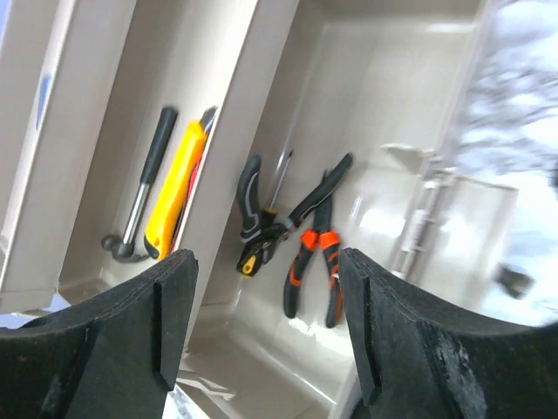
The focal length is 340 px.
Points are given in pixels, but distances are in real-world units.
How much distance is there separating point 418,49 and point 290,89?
0.456 feet

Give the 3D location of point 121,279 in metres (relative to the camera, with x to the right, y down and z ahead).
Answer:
(-0.171, 0.073, 0.363)

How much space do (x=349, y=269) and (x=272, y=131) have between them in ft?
0.944

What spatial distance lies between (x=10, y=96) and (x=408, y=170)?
435 mm

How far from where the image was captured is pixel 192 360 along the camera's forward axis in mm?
340

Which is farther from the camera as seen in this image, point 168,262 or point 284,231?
point 284,231

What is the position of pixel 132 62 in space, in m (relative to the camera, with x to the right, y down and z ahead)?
(-0.148, -0.148, 0.338)

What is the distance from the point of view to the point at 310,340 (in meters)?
0.364

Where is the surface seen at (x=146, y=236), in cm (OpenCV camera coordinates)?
(-12.4, 2.3, 31.3)

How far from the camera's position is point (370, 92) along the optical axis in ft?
1.174

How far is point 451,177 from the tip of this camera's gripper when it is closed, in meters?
0.144

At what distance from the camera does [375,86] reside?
0.356 metres

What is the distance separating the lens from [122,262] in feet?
1.150

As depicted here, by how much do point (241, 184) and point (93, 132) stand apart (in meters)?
0.144

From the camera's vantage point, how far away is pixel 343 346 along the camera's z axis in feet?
1.126

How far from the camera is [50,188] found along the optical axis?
288 millimetres

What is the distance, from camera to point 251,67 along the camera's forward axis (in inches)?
10.38

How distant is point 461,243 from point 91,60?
316mm

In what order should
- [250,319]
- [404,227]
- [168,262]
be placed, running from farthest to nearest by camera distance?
1. [250,319]
2. [404,227]
3. [168,262]

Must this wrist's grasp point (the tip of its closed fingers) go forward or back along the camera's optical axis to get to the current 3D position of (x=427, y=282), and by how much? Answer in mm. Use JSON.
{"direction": "forward", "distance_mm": 75}

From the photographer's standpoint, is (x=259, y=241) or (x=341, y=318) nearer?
(x=341, y=318)

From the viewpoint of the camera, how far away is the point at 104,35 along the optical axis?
0.284 meters

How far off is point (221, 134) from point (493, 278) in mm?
250

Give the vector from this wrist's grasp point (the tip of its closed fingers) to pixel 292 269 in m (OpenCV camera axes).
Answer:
(0.018, 0.043, 0.222)

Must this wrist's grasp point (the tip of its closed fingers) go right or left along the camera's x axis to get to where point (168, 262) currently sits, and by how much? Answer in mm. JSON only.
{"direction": "left", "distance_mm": 34}

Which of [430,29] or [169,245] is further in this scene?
[430,29]

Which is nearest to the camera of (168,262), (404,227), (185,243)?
(168,262)
